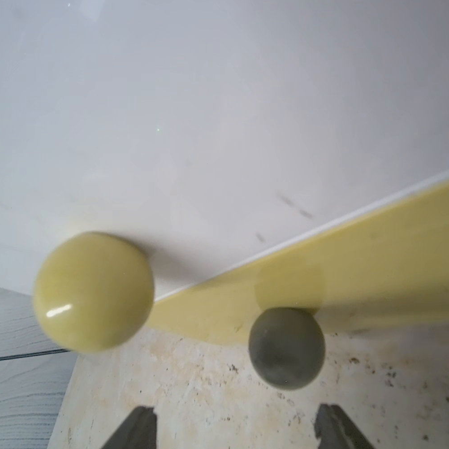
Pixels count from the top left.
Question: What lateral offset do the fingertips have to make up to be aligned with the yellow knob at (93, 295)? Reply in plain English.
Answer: Estimate: 32 millimeters to the left.

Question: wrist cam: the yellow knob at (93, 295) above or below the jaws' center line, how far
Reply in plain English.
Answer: Should be 47 millimeters up.

